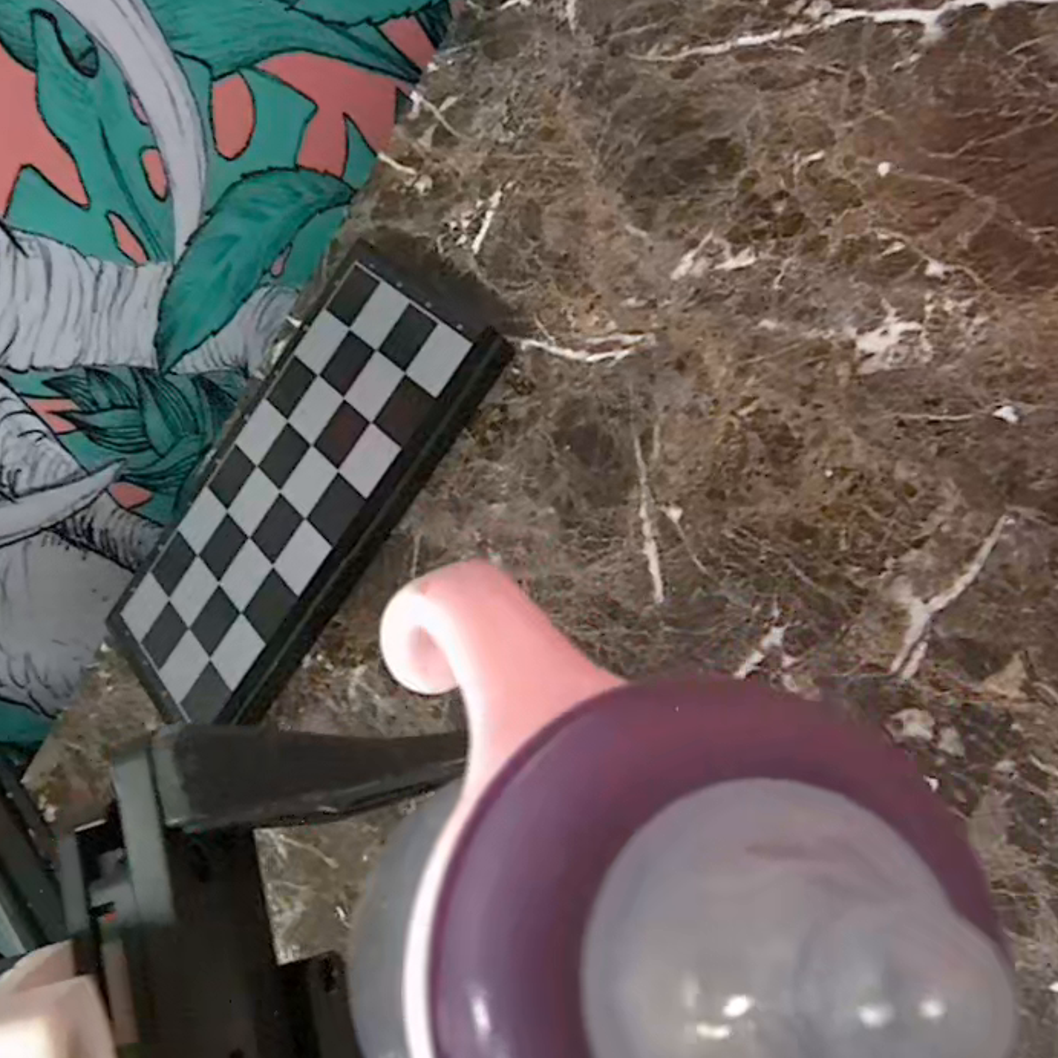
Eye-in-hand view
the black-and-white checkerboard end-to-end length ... 11.0 inches
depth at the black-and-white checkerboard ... 23.1 inches
